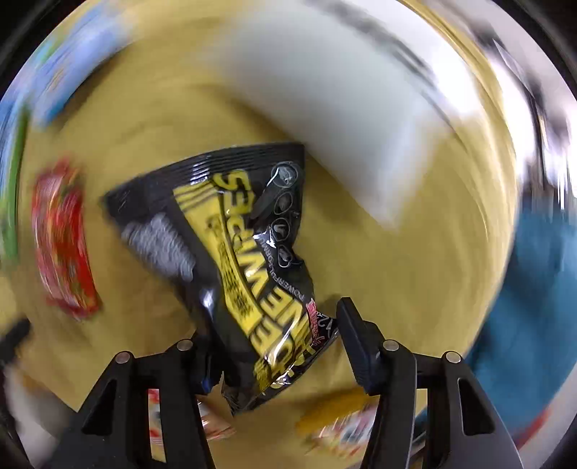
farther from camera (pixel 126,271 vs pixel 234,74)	pixel 126,271
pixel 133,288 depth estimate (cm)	10.7
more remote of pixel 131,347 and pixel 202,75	pixel 131,347
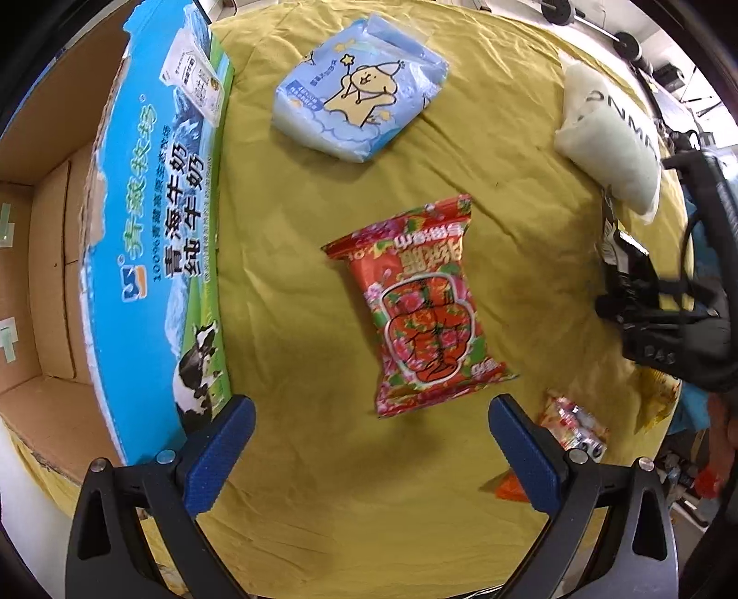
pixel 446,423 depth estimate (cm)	14.3
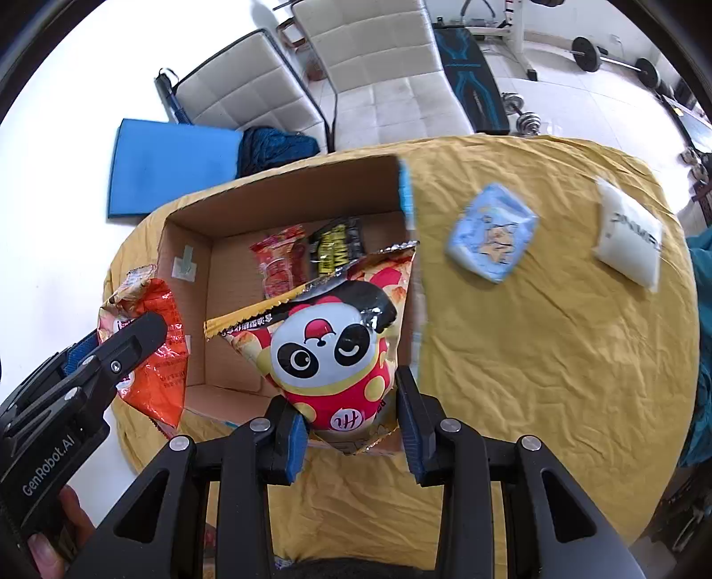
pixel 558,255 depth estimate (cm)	24.7
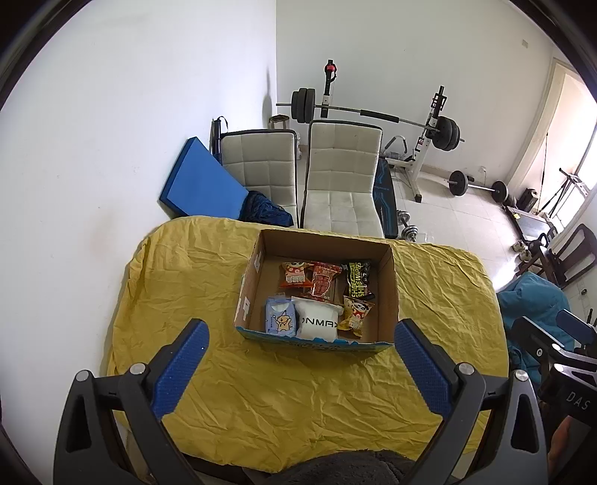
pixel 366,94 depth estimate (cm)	162.9
